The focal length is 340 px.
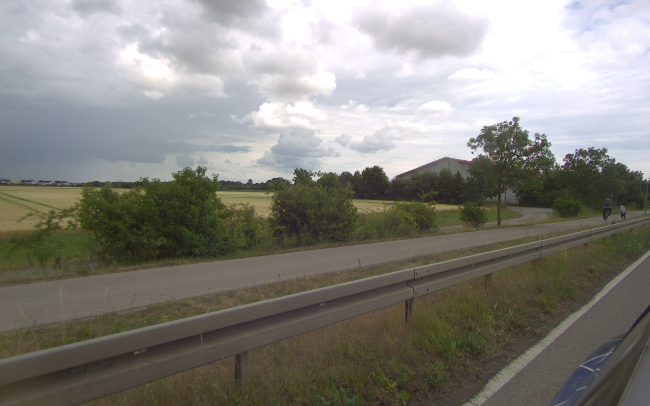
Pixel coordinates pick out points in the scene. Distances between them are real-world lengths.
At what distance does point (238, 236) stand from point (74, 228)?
12.9 ft

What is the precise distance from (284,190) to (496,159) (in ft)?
57.1

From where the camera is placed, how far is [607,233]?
966 centimetres

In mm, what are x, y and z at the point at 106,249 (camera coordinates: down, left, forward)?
(1202, 5286, 8291)

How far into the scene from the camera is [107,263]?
806 centimetres

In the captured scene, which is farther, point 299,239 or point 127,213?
point 299,239

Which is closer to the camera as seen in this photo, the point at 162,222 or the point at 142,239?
the point at 162,222

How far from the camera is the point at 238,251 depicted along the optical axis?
9079mm

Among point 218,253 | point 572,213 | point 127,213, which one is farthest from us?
point 572,213

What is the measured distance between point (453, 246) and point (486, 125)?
46.8 feet

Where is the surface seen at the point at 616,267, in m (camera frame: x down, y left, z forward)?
(1.40, -6.28, 7.12)

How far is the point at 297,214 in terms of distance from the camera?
38.1 ft

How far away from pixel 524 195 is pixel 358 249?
66.1 metres

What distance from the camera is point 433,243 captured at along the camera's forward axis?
1148 centimetres

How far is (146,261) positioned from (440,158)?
76.3 m

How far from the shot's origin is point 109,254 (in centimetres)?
833

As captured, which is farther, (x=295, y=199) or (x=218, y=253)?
(x=295, y=199)

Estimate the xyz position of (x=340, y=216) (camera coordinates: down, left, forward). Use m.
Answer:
(0.58, -0.71, 11.96)

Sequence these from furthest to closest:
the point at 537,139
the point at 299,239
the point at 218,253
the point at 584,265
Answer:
the point at 537,139 > the point at 299,239 > the point at 218,253 > the point at 584,265

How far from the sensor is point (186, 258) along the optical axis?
780cm

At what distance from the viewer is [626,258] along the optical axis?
323 inches

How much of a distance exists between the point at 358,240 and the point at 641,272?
7131 millimetres

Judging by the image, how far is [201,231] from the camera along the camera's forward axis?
29.2 ft
